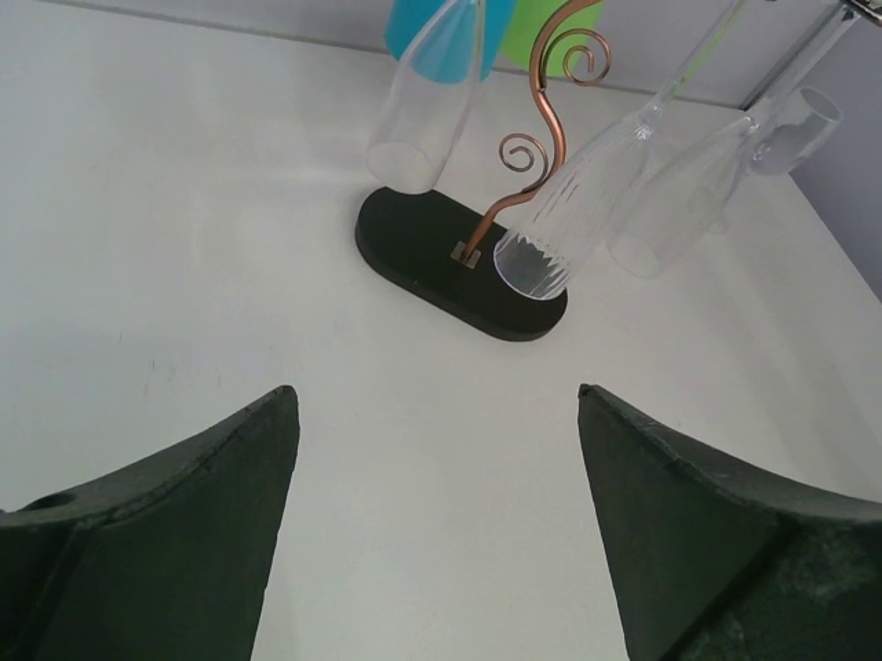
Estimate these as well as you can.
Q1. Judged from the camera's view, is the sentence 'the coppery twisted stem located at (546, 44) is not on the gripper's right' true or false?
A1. False

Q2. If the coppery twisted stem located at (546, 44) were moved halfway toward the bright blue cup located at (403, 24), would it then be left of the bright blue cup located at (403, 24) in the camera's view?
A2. No

